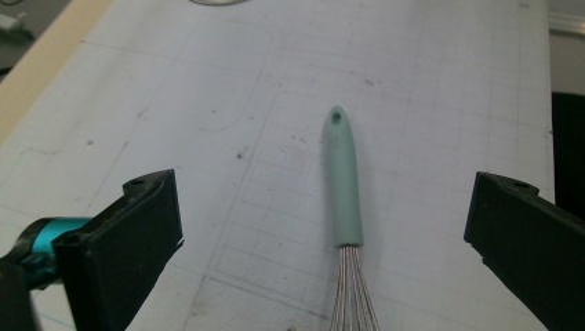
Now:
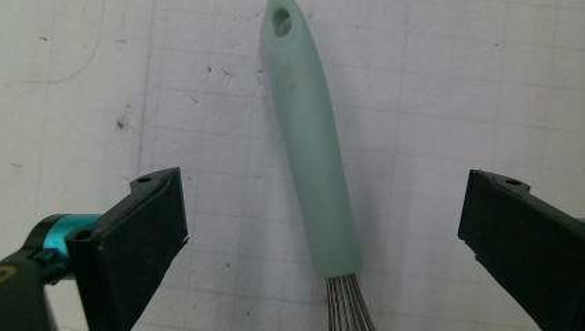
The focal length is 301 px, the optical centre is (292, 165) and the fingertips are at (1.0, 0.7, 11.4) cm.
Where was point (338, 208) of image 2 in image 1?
[353, 209]
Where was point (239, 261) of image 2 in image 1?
[287, 243]
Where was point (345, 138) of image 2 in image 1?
[362, 183]
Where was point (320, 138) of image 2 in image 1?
[348, 172]
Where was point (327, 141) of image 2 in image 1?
[351, 174]
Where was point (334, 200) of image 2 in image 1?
[351, 204]
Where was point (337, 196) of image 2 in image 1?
[353, 202]
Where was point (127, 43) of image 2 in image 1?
[254, 119]
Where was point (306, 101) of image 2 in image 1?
[343, 154]
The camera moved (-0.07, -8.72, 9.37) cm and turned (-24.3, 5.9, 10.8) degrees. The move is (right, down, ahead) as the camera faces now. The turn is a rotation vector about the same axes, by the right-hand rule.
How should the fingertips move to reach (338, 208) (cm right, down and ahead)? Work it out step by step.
Match in image 1: (353, 209)
Lens distortion: small
With the camera's turn undone = (353, 209) rotated by (24.3, -5.9, -10.8) degrees = (318, 70)
Shift in y = 70 - 208 = -138 px
Pixels from centre = 70 - 165 = -95 px
Depth = (focal length · move down - pixels from centre · move ahead) / shift = (301 · (-8.72) - (-95) · 9.37) / (-138) = (-2624.72 - (-890.15)) / (-138) = -1734.57 / (-138) = 12.6 cm
Right of the camera = (x - centre x) · depth / focal length = (338 - 292) · 12.6 / 301 = 1.9 cm
Down from the camera = (y - centre y) · depth / focal length = (208 - 165) · 12.6 / 301 = 1.8 cm
Offset = (right, down, depth) - fingertips = (1.9, 1.8, 12.6) - (1.0, 0.7, 11.4) = (0.9, 1.1, 1.2) cm
If I closed now, would that point be between the fingertips? maybe
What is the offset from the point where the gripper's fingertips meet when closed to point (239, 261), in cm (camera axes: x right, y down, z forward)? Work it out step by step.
Match in image 1: (287, 243)
Lens distortion: small
With the camera's turn undone = (287, 243) rotated by (24.3, -5.9, -10.8) degrees = (258, 116)
Shift in y = 116 - 261 = -145 px
Pixels from centre = 116 - 165 = -49 px
Depth = (focal length · move down - pixels from centre · move ahead) / shift = (301 · (-8.72) - (-49) · 9.37) / (-145) = (-2624.72 - (-459.13)) / (-145) = -2165.59 / (-145) = 14.9 cm
Right of the camera = (x - centre x) · depth / focal length = (239 - 292) · 14.9 / 301 = -2.6 cm
Down from the camera = (y - centre y) · depth / focal length = (261 - 165) · 14.9 / 301 = 4.8 cm
Offset = (right, down, depth) - fingertips = (-2.6, 4.8, 14.9) - (1.0, 0.7, 11.4) = (-3.6, 4.1, 3.5) cm
If I closed now, would that point be between the fingertips? no
